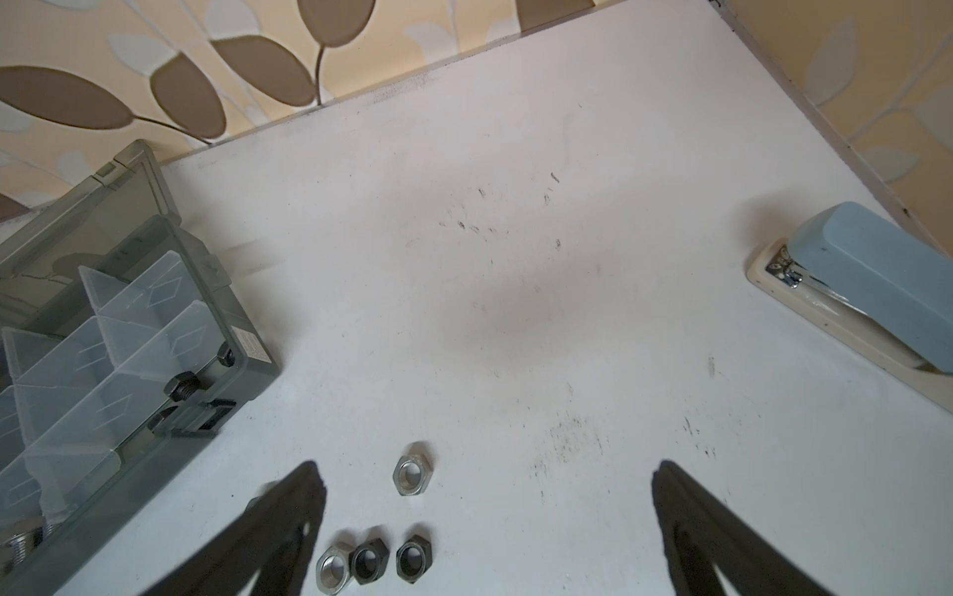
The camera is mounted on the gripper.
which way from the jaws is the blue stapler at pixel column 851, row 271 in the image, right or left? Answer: right
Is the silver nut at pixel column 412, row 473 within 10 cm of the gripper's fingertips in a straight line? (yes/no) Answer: no
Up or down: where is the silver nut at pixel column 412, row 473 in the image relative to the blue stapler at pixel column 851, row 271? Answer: down
